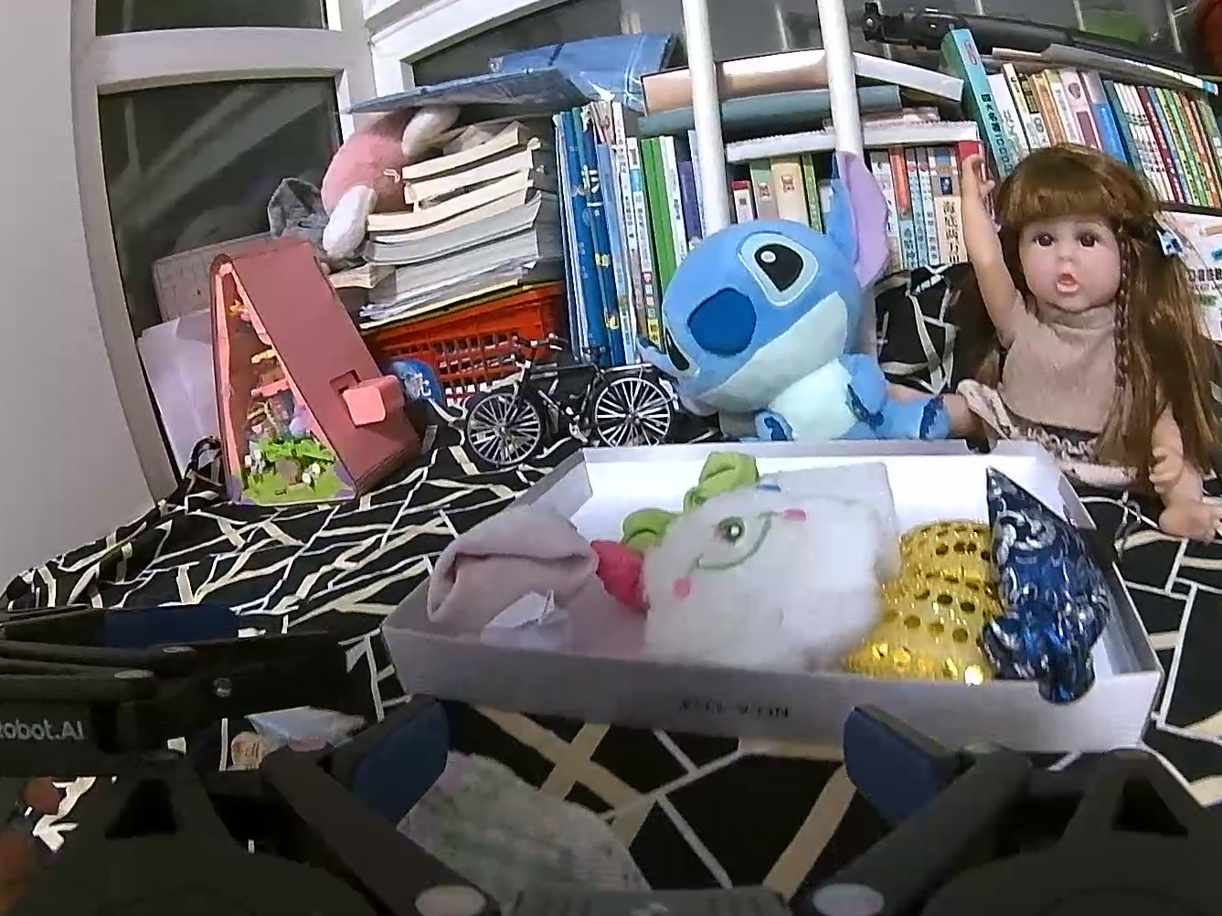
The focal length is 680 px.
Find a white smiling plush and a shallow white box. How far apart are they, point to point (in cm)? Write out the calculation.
White smiling plush: at (763, 577), depth ≈ 23.2 cm
Shallow white box: at (601, 680), depth ≈ 24.5 cm
Difference in the image plane ≈ 6.8 cm
Depth difference = 24.5 − 23.2 = 1.3 cm
Total distance = √(difference in the image plane² + depth difference²) = √(6.8² + 1.3²) = 6.9 cm
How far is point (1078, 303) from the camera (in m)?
0.332
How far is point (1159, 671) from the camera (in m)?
0.177
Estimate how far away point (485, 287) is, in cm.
54.6
